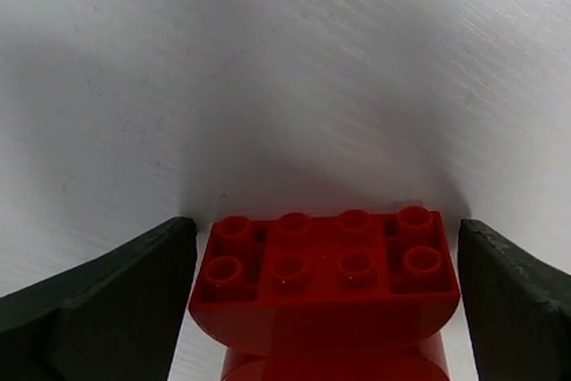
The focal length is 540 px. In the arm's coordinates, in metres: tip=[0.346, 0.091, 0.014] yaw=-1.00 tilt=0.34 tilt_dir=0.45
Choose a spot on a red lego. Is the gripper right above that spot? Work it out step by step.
Red lego: at (328, 308)
Going straight down, the gripper lands at: (324, 231)
Gap right in the picture ≈ 0.001 m
Gap up in the picture ≈ 0.000 m
Picture right, in the arm's axes = (cos(yaw), sin(yaw)) = (cos(-1.00), sin(-1.00)) = (0.540, -0.841)
Picture up, in the arm's axes = (-sin(yaw), cos(yaw)) = (0.841, 0.540)
Move = gap right * picture right + gap up * picture up = 0.001 * (0.540, -0.841) + 0.000 * (0.841, 0.540) = (0.001, -0.001) m
New position = tip + move = (0.346, 0.091) + (0.001, -0.001) = (0.347, 0.090) m
Distance to move = sqrt(0.001^2 + (-0.001)^2) = 0.001 m
Lined up (within 0.02 m)? 0.001 < 0.02, so yes
